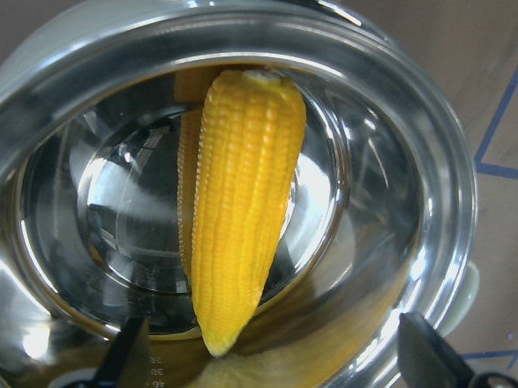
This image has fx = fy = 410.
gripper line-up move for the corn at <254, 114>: 0 in to the left, 3 in up
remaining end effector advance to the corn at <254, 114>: 1 in
